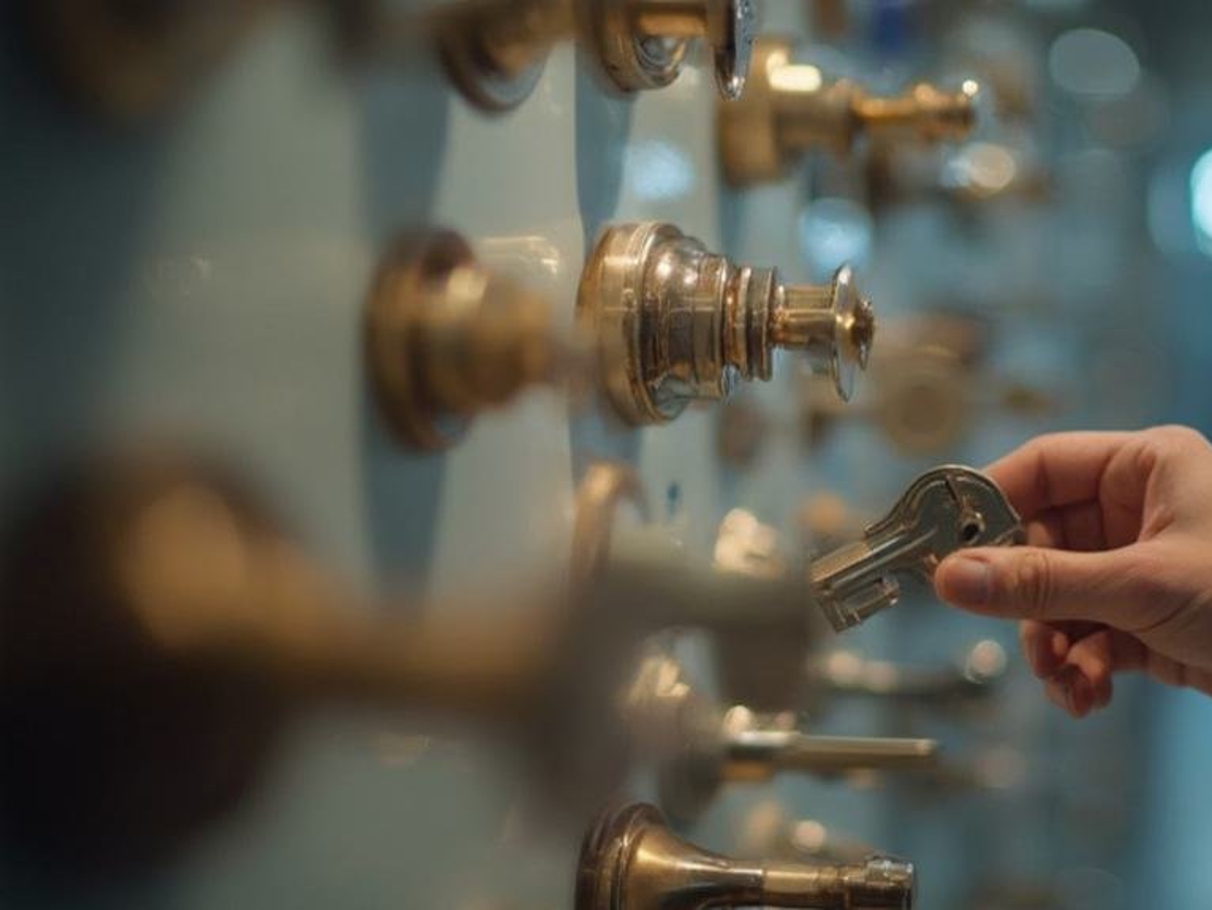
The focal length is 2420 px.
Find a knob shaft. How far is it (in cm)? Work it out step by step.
Pixel: (709, 320)
Opposite edges: (579, 310), (874, 336)
Apparent size = √((874 - 579)² + (336 - 310)²) = 296 px
Physical size ≈ 8.4 cm
Distance from the camera = focal length × physical size / apparent size = 2420 × 8.4 / 296 = 68.7 cm
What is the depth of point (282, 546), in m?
0.537
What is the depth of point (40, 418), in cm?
48.0
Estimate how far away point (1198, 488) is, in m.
0.782
